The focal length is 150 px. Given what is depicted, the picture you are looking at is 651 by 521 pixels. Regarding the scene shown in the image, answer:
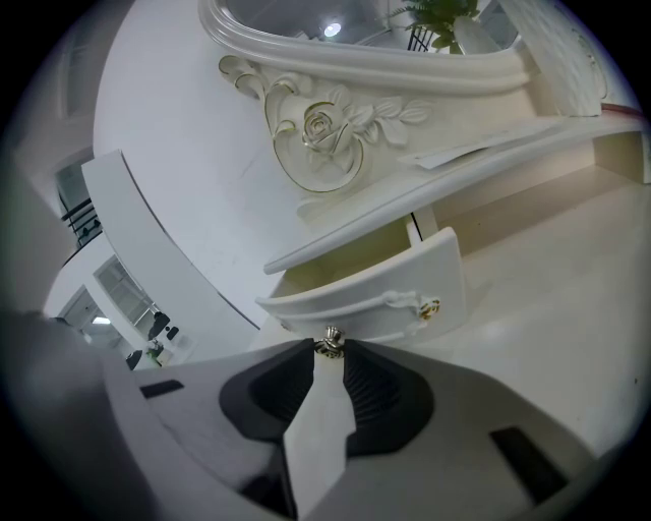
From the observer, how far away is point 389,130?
0.471 feet

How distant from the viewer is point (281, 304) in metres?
0.117

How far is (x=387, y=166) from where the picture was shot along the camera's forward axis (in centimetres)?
17.3

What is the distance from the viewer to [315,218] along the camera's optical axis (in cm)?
25.2

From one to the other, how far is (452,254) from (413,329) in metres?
0.063

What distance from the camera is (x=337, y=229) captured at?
0.344ft

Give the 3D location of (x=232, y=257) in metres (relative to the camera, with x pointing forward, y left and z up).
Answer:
(0.465, 0.318, 0.022)

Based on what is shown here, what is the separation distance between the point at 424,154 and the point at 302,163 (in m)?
0.163

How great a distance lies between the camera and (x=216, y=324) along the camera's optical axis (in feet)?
2.101

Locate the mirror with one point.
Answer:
(346, 50)

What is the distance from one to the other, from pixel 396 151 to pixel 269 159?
217mm

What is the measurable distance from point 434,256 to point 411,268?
0.015m

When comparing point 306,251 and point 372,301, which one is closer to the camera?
point 372,301

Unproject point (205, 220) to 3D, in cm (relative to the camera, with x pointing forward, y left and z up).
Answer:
(39.3, 37.7, 13.7)

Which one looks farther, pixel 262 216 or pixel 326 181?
pixel 262 216

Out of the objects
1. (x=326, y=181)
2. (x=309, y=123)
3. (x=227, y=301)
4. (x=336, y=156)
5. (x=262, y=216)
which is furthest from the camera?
(x=227, y=301)

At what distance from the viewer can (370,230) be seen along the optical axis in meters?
0.095

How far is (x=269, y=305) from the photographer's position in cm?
12.1
